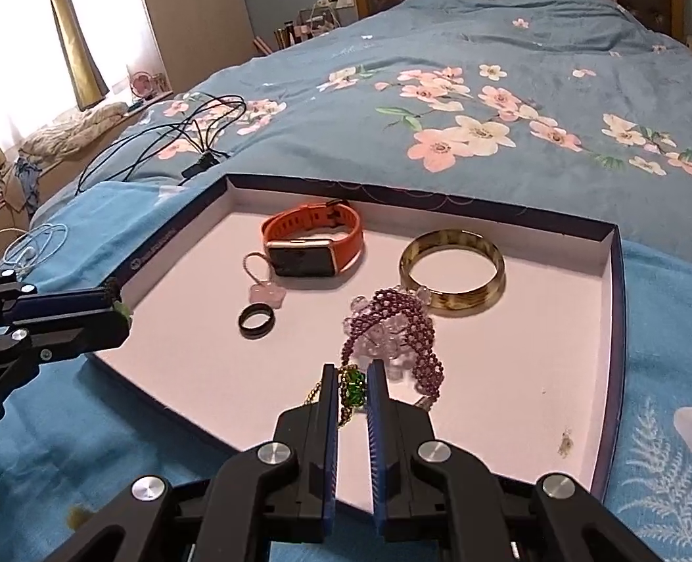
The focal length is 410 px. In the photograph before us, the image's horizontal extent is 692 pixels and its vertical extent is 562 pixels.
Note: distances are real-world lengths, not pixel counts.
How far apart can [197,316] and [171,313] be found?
2.2 cm

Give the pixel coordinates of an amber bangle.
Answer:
(453, 273)

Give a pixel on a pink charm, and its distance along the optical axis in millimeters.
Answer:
(265, 292), 237 millimeters

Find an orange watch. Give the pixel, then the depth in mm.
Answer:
(315,243), 236 mm

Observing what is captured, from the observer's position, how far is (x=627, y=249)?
0.685 ft

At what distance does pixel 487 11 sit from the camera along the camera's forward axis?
134.0 cm

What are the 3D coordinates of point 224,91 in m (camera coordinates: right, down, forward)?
(-0.356, -0.554, 1.051)

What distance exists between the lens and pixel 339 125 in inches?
21.05

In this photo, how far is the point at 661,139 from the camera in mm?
515

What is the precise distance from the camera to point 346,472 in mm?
157

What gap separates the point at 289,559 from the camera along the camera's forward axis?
132 mm

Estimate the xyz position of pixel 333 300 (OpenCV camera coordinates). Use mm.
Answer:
(-7, 11, 234)

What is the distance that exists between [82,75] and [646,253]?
270.7cm

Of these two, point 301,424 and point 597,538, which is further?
point 301,424

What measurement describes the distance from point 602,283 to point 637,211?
0.234 metres

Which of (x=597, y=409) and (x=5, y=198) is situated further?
(x=5, y=198)

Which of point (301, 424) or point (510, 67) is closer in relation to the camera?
point (301, 424)

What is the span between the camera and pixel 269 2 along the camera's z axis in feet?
7.492

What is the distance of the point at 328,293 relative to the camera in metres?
0.239

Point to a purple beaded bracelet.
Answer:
(400, 332)

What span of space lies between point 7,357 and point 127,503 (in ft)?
0.321

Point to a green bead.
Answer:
(354, 391)
